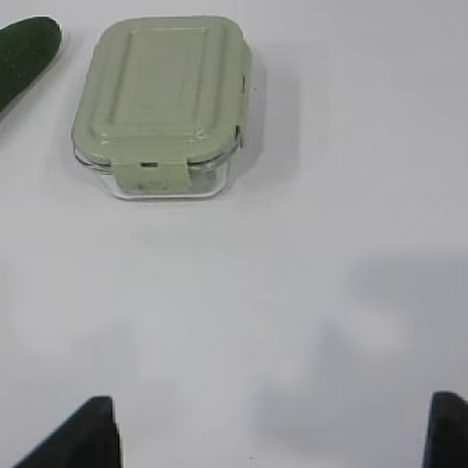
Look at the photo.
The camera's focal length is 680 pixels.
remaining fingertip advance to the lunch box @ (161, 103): 13.4 in
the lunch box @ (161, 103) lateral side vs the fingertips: left
